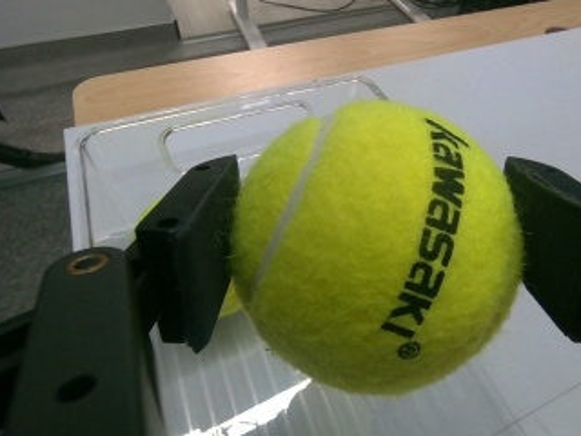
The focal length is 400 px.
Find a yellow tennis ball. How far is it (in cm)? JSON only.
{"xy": [373, 244], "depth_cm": 7.5}
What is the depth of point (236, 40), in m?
1.60
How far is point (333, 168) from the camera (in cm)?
7.8
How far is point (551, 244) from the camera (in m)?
0.09
